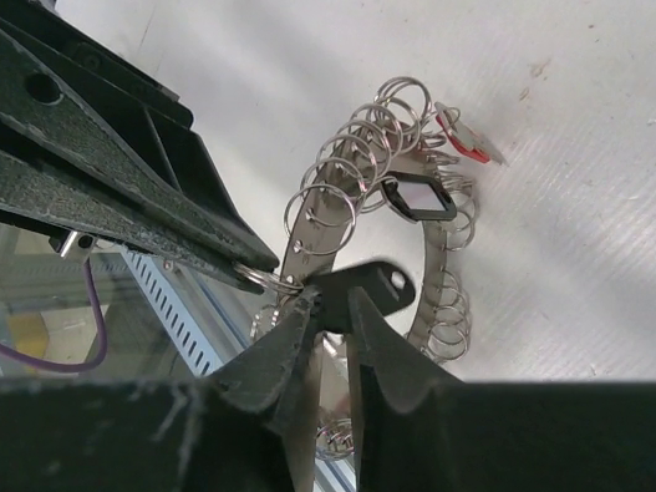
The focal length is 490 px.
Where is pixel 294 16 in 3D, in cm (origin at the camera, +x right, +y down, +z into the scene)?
(-2.4, -16.1, 33.7)

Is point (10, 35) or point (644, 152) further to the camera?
point (644, 152)

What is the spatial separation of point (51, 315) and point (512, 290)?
82.8 cm

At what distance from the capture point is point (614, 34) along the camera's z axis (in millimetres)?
213

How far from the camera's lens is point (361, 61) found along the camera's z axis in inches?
11.85

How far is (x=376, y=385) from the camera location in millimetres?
76

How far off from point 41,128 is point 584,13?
23.1cm

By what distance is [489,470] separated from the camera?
0.031 m

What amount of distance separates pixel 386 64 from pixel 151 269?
0.288 meters

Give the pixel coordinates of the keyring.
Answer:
[303, 237]

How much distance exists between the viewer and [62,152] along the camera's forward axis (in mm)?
134

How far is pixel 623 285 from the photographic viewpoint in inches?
8.35

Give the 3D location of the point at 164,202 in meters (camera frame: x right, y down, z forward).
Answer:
(-0.047, -0.013, 0.139)

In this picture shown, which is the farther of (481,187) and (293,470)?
(481,187)

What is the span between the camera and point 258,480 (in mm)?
55

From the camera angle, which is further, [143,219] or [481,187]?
[481,187]

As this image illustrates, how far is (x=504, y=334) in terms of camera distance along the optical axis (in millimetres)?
246

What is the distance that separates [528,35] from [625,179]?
8.6 centimetres
